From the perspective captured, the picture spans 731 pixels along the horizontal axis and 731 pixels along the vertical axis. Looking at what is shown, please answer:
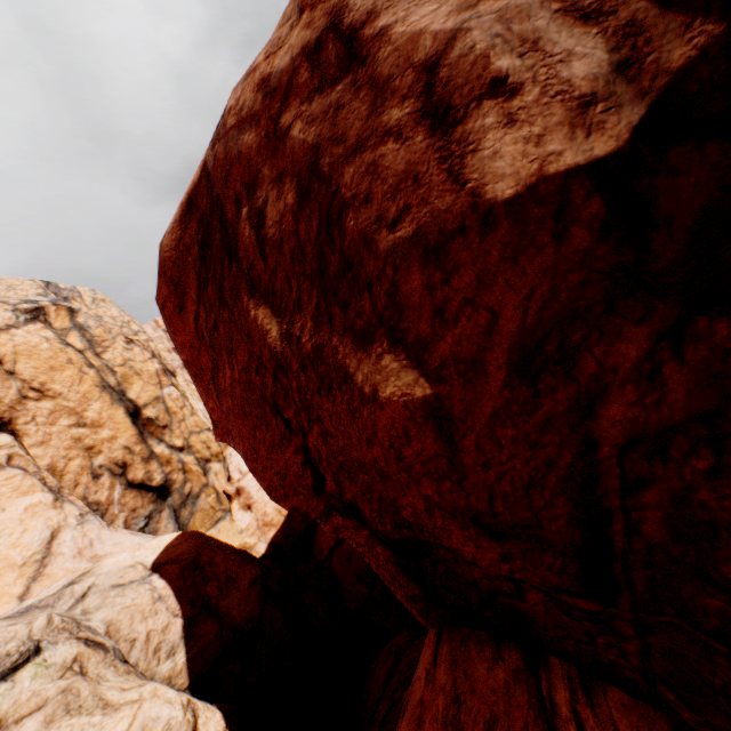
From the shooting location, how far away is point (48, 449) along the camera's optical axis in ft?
58.7

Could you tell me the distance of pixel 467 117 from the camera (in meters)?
3.07

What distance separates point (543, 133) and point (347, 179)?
6.13ft

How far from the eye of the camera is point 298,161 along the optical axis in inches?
174

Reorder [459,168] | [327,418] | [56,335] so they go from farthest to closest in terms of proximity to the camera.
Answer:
[56,335], [327,418], [459,168]

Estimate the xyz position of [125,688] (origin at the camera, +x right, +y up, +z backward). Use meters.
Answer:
(-4.50, -6.04, -6.84)

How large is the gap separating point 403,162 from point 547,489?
10.7 feet

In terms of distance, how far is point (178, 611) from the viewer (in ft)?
29.9

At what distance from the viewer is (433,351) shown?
11.2 ft

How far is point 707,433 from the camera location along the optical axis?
2371 millimetres

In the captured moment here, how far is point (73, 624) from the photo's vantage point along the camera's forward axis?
7.48 metres

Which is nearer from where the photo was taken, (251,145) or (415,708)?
(251,145)

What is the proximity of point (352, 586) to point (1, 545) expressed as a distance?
52.8 feet

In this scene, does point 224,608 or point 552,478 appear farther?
point 224,608

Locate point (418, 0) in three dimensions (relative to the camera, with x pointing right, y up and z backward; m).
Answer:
(0.52, 3.59, -3.60)

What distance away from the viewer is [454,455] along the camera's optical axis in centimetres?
355

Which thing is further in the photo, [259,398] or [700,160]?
[259,398]

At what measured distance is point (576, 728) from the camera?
4.97m

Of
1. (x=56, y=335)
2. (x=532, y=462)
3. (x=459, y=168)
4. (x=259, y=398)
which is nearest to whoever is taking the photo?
(x=459, y=168)

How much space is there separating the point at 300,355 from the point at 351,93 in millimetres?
2937

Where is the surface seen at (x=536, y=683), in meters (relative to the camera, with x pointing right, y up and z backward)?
(2.68, -5.00, -5.74)

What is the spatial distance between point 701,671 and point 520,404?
3.16 metres

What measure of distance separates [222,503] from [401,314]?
87.1 ft
